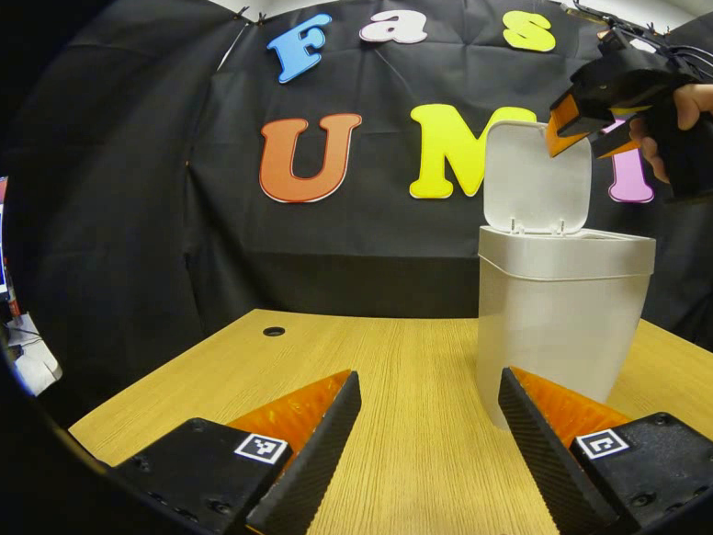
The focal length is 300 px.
The z-distance from the camera to pixel (x=506, y=335) is 24.7 centimetres.
Of the bin located at (x=559, y=323) and the worktop located at (x=398, y=359), the one in front from the camera's view is the bin.
The photo places pixel (x=667, y=226) at a depth of 45.9 centimetres.
Relative to the camera, pixel (x=292, y=375) sits at a depth of 45.6 centimetres.
